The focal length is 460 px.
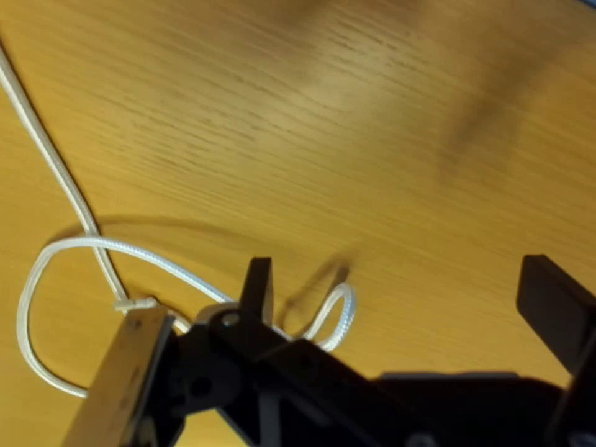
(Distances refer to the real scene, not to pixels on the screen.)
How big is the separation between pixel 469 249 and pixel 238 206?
0.416ft

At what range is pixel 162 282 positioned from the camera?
289 millimetres

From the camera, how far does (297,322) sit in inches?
11.91

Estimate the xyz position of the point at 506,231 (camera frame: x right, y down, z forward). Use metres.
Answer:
(0.109, 0.004, 0.233)

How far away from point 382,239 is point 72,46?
17.0 cm

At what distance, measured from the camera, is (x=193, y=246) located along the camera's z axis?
265mm

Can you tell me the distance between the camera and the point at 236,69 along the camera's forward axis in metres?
0.192

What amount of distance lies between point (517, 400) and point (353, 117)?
141mm

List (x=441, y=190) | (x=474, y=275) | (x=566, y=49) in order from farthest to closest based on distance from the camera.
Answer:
(x=474, y=275)
(x=441, y=190)
(x=566, y=49)

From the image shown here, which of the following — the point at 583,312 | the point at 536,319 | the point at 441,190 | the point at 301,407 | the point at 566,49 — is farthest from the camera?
the point at 441,190

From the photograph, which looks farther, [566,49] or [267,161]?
[267,161]

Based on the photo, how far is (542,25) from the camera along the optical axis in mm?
167

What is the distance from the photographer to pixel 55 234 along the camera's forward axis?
0.886 feet

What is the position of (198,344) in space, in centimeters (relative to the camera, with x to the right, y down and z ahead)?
(-2.4, 3.0, 11.3)

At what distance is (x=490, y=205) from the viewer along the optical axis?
22.3cm

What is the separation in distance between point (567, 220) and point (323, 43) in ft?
0.495

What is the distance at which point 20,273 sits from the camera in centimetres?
29.8

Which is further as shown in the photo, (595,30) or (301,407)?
(595,30)

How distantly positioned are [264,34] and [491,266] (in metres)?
0.171

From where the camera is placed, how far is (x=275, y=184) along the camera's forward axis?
0.229 m

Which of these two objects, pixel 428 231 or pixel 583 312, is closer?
pixel 583 312

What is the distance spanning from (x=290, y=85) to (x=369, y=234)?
0.092m

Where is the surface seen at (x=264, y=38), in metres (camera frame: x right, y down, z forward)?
(-0.013, -0.074, 0.182)
